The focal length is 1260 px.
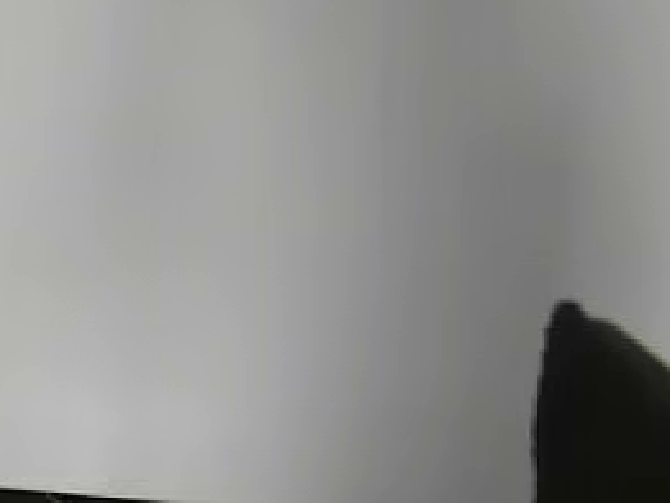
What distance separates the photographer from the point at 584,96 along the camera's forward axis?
1.036ft

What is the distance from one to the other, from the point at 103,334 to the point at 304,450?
0.056 m

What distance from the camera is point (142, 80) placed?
305 millimetres

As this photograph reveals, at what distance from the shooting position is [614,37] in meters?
0.317

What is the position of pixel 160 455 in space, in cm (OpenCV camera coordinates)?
(-4.2, 4.9, 30.6)

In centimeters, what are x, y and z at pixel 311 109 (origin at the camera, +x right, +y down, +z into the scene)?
(-0.6, -3.5, 30.9)

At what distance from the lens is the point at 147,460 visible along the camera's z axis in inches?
12.03

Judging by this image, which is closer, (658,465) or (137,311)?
(658,465)

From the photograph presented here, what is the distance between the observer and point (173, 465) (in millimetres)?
306

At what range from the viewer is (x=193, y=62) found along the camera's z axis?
306 mm

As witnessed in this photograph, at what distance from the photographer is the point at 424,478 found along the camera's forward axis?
31.2 cm

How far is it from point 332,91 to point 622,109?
0.234 feet

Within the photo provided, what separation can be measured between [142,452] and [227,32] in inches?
4.12

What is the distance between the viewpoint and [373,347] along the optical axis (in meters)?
0.311

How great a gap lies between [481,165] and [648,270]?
0.156ft

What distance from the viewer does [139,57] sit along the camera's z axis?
1.001 ft

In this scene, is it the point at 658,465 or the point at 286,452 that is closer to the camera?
the point at 658,465

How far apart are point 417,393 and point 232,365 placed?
4.5 cm

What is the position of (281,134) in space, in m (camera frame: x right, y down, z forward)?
(-0.013, -0.029, 0.309)

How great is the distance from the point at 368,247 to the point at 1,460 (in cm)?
10.2

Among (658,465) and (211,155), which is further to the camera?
(211,155)
